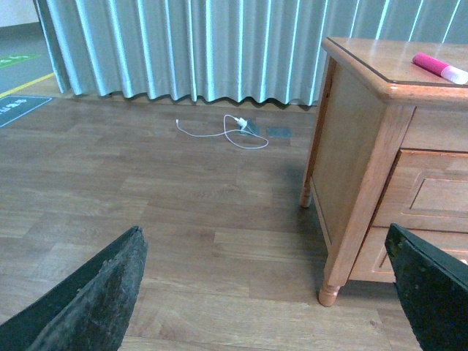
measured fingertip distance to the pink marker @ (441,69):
43.8 cm
